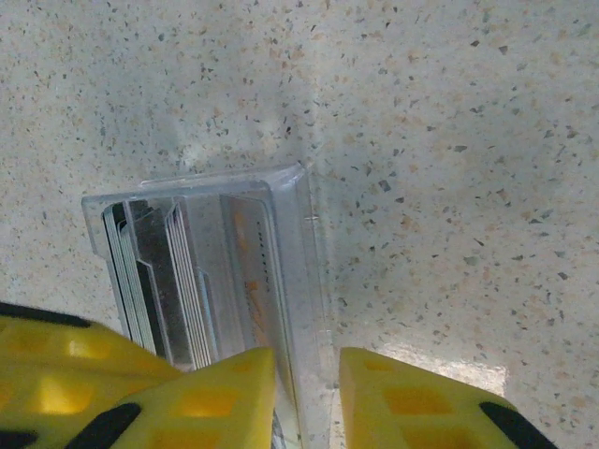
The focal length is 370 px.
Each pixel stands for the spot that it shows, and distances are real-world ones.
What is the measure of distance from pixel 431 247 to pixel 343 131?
0.177ft

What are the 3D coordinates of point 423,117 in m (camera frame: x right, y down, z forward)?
(0.042, -0.038, 0.125)

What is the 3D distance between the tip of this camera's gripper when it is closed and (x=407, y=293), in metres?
0.063

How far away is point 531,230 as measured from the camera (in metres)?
0.118

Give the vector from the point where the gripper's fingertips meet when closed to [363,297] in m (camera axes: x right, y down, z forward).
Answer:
(0.024, -0.006, 0.057)

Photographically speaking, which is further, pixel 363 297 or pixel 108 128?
pixel 108 128

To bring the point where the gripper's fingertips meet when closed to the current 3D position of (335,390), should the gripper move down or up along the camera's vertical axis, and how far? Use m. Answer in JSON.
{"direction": "down", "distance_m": 0.040}

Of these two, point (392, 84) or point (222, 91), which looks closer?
point (392, 84)

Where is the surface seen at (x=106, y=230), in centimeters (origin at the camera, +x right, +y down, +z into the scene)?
(-7.1, 0.1, 13.4)

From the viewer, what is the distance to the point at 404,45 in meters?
0.122

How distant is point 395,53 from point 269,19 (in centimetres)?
5.2

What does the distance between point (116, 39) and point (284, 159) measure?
108mm

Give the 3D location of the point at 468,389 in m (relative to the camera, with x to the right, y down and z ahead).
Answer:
(0.031, 0.030, 0.067)

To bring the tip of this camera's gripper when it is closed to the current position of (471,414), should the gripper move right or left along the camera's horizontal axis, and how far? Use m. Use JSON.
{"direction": "right", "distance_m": 0.026}

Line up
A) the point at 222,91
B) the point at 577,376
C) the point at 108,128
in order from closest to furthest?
1. the point at 577,376
2. the point at 222,91
3. the point at 108,128

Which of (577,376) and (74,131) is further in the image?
(74,131)

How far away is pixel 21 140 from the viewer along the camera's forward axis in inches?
9.07

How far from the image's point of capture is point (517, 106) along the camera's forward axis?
4.43 inches

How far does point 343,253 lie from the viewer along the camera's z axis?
0.149 meters

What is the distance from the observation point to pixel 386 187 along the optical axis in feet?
0.446

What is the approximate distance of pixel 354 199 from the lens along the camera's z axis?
142mm

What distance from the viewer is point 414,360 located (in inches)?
5.78

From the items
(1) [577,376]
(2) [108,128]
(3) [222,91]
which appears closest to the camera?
(1) [577,376]

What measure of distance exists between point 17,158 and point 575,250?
0.992ft

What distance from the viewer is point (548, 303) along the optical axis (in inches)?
4.76

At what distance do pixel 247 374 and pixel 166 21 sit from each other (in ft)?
0.519

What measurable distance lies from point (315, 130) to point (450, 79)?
0.050 metres
